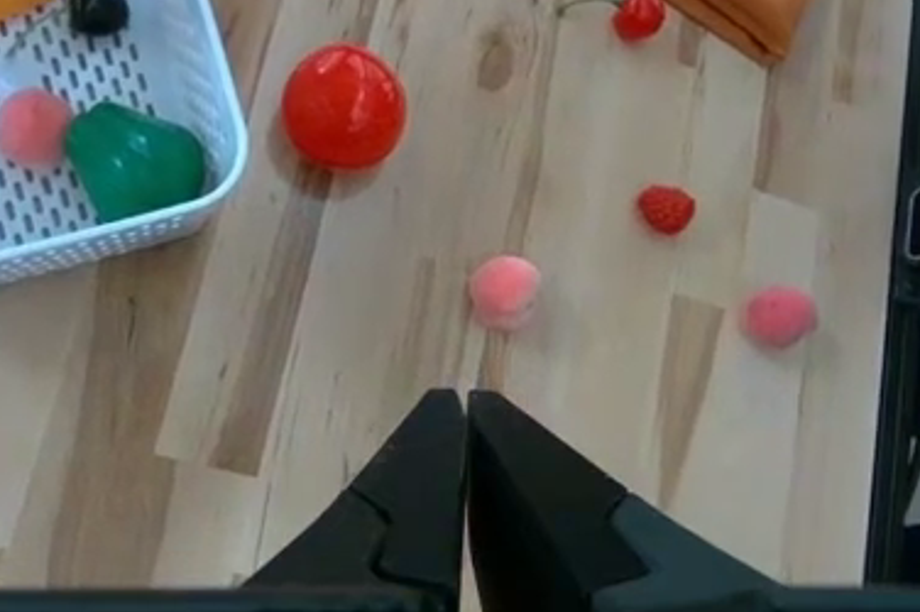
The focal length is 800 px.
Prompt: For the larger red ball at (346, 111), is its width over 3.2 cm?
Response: yes

